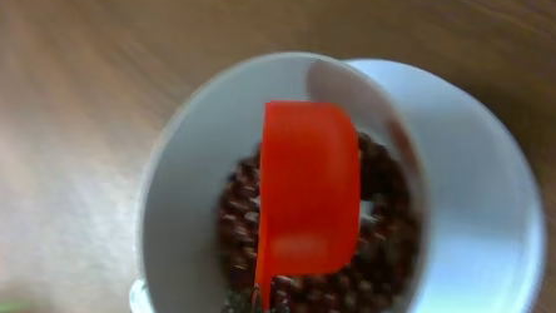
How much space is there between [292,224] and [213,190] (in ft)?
0.31

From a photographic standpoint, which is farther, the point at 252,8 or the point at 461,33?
the point at 252,8

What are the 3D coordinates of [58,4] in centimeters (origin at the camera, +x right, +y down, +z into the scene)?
(-24.8, -17.1, 45.2)

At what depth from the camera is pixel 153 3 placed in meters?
0.35

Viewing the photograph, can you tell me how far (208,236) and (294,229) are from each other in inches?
3.68

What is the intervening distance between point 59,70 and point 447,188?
40.5 cm

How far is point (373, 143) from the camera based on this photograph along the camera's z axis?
16.8 cm

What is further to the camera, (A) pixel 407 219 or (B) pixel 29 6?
(B) pixel 29 6

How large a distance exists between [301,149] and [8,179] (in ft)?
1.42

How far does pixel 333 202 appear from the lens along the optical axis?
0.11 meters

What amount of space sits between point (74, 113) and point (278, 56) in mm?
301

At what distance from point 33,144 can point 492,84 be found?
416 mm

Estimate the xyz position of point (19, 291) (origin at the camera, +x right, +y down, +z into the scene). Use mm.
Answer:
(-240, 125, 365)

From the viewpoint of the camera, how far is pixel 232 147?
0.633 ft

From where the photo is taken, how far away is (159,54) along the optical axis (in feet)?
1.09

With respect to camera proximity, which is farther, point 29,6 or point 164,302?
point 29,6

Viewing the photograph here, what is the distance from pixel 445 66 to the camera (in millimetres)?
208

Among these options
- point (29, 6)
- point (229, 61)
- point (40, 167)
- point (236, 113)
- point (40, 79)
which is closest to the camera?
point (236, 113)

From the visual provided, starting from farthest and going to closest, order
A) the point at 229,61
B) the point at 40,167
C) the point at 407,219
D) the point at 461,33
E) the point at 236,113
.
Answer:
the point at 40,167, the point at 229,61, the point at 461,33, the point at 236,113, the point at 407,219

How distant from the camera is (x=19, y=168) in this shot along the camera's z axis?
417 mm

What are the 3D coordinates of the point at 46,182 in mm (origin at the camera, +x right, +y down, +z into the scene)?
(-222, 25, 382)

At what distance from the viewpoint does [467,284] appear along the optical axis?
0.476 feet

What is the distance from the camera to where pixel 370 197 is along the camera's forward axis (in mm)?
164
